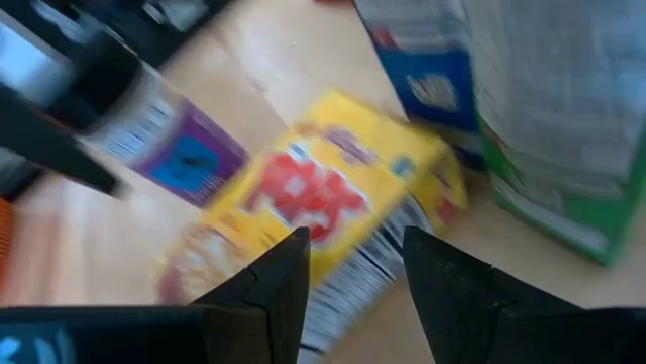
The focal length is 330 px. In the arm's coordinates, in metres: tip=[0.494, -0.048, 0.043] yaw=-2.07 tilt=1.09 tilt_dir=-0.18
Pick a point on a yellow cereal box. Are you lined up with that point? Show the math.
Yellow cereal box: at (355, 178)
Going straight down, the gripper lands at: (365, 247)
Gap right in the picture ≈ 0.000 m
Gap up in the picture ≈ 0.026 m
Picture right, in the arm's axes = (cos(yaw), sin(yaw)) = (cos(-2.07), sin(-2.07)) = (-0.479, -0.878)
Picture up, in the arm's axes = (-sin(yaw), cos(yaw)) = (0.878, -0.479)
Move = gap right × picture right + gap up × picture up = 0.000 × (-0.479, -0.878) + 0.026 × (0.878, -0.479) = (0.023, -0.012) m
Target = tip + move = (0.494, -0.048) + (0.023, -0.012) = (0.517, -0.060) m
Length of the move = √(0.023² + (-0.012)²) = 0.026 m
Lined up (within 0.02 m)? 0.026 ≥ 0.02, so no
